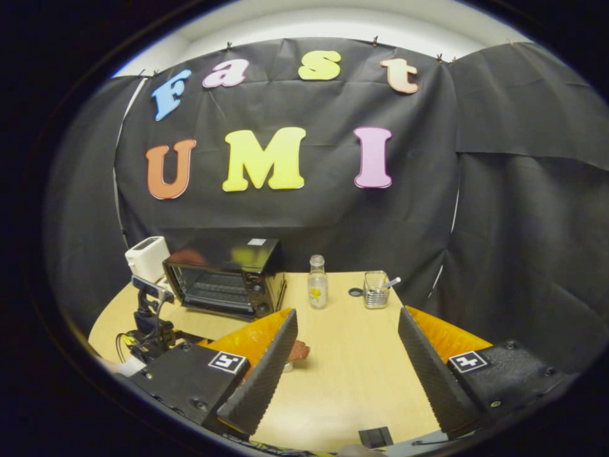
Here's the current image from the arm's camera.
(1) Camera distance of the spot at pixel (215,296)?
Solution: 586 mm.
(2) Camera distance of the spot at pixel (191,315)?
Solution: 549 mm.
(3) Camera distance of the spot at pixel (318,98)?
Solution: 750 mm.
(4) Camera distance of the spot at pixel (305,311)?
Solution: 594 mm.
